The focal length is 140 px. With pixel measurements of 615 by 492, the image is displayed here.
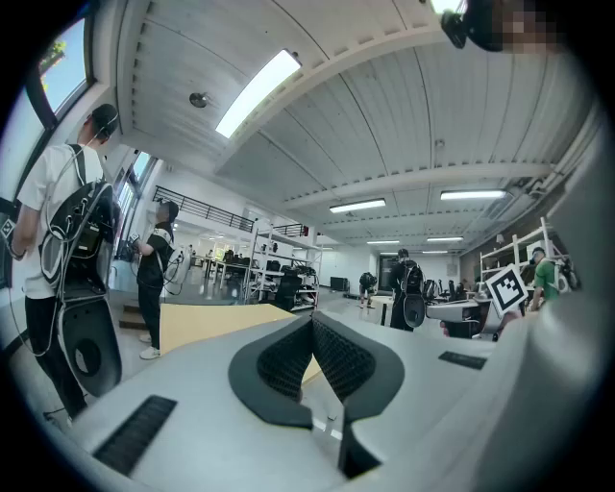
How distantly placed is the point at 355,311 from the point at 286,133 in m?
4.570

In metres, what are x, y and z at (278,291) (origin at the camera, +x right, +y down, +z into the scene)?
(-0.642, 0.961, 2.807)

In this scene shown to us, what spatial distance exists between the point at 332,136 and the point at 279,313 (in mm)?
2138

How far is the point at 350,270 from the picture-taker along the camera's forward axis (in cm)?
612.9

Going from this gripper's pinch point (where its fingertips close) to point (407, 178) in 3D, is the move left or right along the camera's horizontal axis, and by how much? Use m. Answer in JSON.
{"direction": "right", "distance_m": 1.583}

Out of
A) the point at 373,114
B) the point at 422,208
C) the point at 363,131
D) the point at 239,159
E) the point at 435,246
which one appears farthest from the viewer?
the point at 435,246

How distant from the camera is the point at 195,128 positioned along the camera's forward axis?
1419 mm

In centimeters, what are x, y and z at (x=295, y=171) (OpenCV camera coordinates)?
(-26.1, -130.0, 243.2)

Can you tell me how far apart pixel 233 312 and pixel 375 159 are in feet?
8.397

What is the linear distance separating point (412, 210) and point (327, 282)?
15.080 ft

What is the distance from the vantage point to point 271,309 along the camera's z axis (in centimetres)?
128.9

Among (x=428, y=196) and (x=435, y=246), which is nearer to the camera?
(x=428, y=196)

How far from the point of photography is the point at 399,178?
2.071m

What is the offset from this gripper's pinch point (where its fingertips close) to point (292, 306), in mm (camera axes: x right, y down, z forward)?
(-326, 1077, 2399)

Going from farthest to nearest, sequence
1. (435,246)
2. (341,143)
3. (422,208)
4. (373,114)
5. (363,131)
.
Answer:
(435,246), (422,208), (341,143), (363,131), (373,114)

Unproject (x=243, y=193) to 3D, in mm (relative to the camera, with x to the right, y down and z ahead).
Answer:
(-1409, -1071, 2831)

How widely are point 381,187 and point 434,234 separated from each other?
4095 millimetres

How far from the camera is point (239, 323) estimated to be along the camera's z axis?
0.854m

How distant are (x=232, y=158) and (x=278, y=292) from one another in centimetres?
264.9

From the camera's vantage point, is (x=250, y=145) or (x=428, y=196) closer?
(x=250, y=145)

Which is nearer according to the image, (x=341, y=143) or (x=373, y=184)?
(x=341, y=143)

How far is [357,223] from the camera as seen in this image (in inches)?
174.20

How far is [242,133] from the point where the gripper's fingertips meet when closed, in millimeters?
2177

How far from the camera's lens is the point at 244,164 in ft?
7.544

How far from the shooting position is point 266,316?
1.090 meters

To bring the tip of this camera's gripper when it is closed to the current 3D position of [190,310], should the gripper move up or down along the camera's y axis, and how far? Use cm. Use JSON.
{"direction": "down", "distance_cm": 41.5}

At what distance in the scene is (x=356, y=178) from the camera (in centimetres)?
239.7
